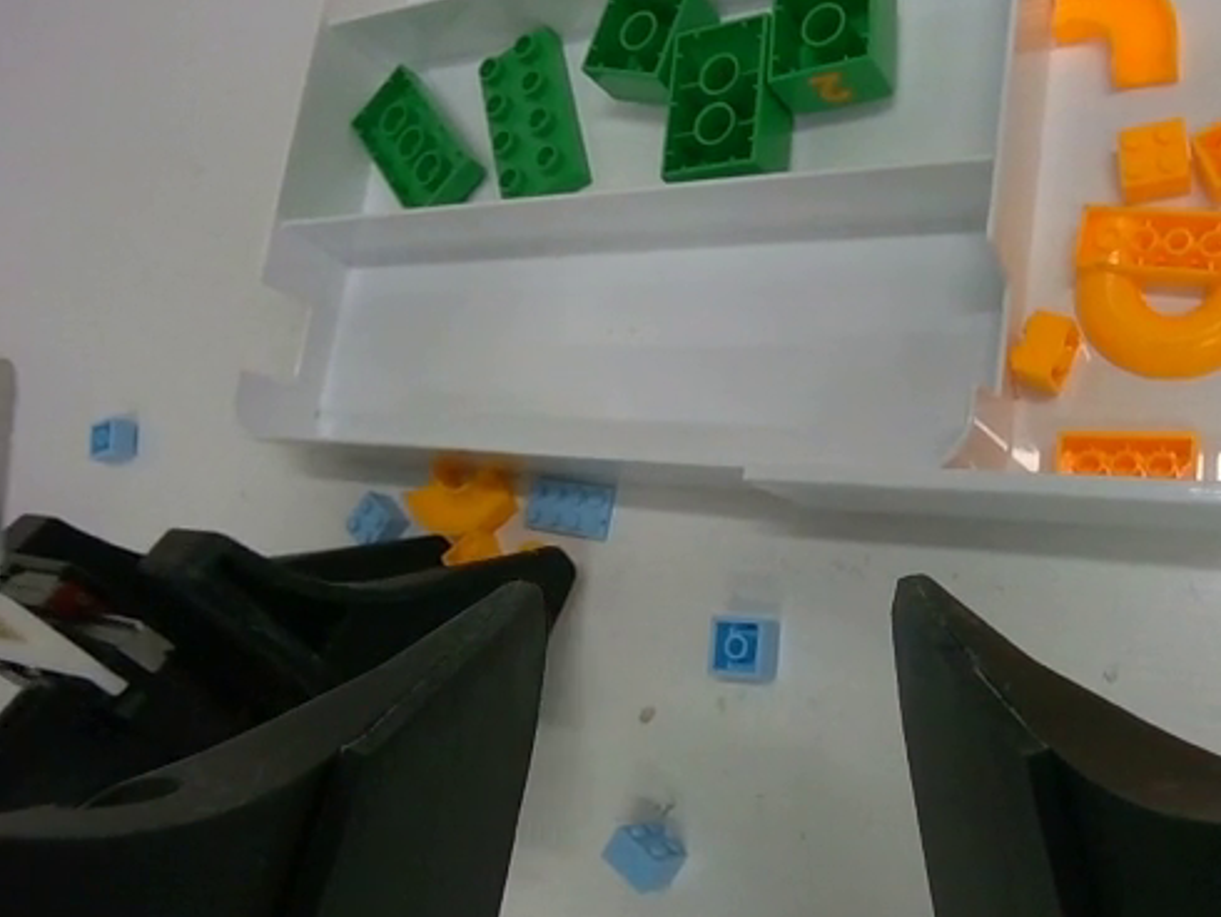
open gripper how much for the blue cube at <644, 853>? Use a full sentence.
The width of the blue cube at <644, 853> is 20 millimetres.
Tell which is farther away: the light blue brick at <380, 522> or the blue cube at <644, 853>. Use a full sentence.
Seen from the camera, of the light blue brick at <380, 522> and the blue cube at <644, 853> the further one is the light blue brick.
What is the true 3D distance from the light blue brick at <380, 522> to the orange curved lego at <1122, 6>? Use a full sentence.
The Euclidean distance from the light blue brick at <380, 522> to the orange curved lego at <1122, 6> measures 273 millimetres.
